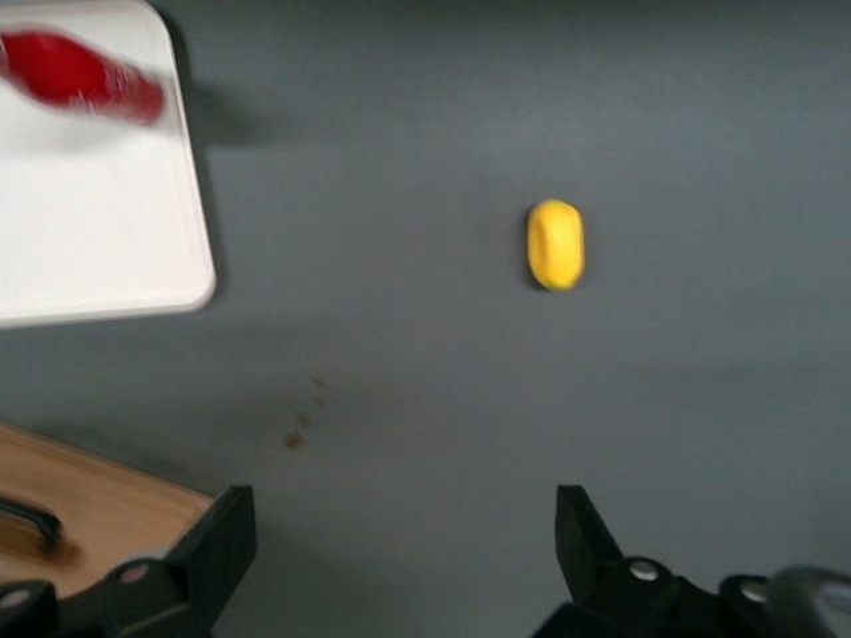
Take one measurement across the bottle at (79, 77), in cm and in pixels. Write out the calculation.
Real size ≈ 4.3 cm
Opposite edges: (69, 109), (89, 48)
Size in pixels = sqrt((89 - 69)^2 + (109 - 48)^2) = 64 px
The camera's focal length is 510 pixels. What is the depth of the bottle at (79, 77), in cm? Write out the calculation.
Depth = focal length * real size / size in pixels = 510 * 4.3 / 64 = 34.3 cm
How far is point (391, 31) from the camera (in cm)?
44.2
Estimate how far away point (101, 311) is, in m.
0.49
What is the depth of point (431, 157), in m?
0.47
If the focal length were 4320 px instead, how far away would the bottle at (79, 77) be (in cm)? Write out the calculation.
Depth = focal length * real size / size in pixels = 4320 * 4.3 / 64 = 290.2 cm
